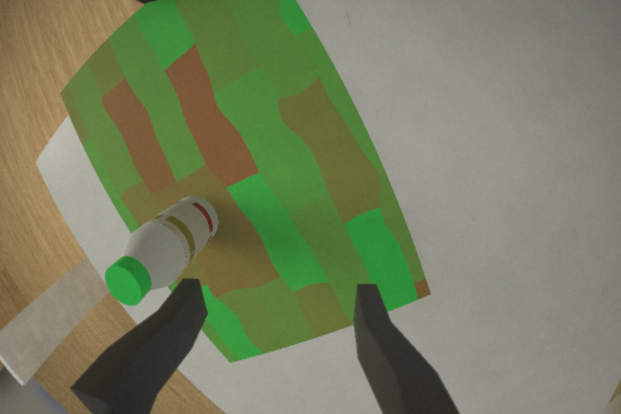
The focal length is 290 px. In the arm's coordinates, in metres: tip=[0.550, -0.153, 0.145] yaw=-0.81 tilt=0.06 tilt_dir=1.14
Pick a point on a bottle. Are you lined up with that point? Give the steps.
Bottle: pixel (162, 249)
Going straight down, the gripper lands at: (301, 209)
Gap right in the image: about -0.086 m
Gap up in the image: about 0.001 m
Image right, in the arm's axes = (cos(yaw), sin(yaw)) = (cos(-0.81), sin(-0.81)) = (0.689, -0.724)
Image up, in the arm's axes = (-sin(yaw), cos(yaw)) = (0.724, 0.689)
Move = gap right * image right + gap up * image up = -0.086 * (0.689, -0.724) + 0.001 * (0.724, 0.689) = (-0.059, 0.063) m
New position = tip + move = (0.550, -0.153) + (-0.059, 0.063) = (0.491, -0.090) m
Distance to move = sqrt((-0.059)^2 + 0.063^2) = 0.086 m
Lined up (within 0.02 m)? 0.086 >= 0.02, so no
